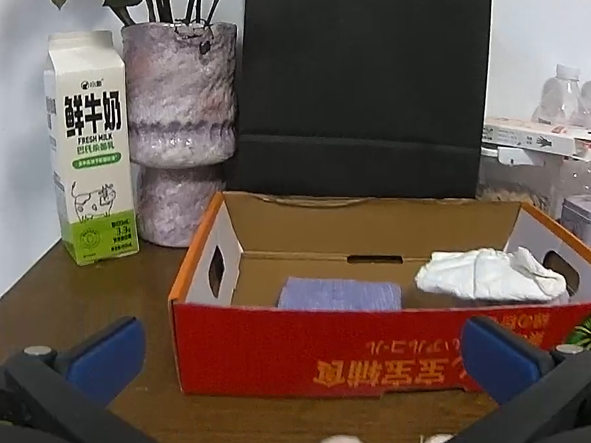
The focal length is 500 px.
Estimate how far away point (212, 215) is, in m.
0.429
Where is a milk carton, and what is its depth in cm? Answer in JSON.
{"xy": [86, 71], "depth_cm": 43.2}
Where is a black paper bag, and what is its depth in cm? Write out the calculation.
Location: (363, 68)
Endpoints: (241, 63), (485, 84)
Apparent span = √((485 − 241)² + (84 − 63)²) = 245 px
Actual span ≈ 24.9 cm
Distance from the camera = focal length × actual span / apparent span = 500 × 24.9 / 245 = 50.8 cm
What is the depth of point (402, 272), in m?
0.492
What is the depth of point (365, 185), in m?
0.512
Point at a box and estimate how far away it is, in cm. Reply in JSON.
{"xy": [245, 347], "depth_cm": 28.8}
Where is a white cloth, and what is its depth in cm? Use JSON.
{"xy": [478, 275], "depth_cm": 35.1}
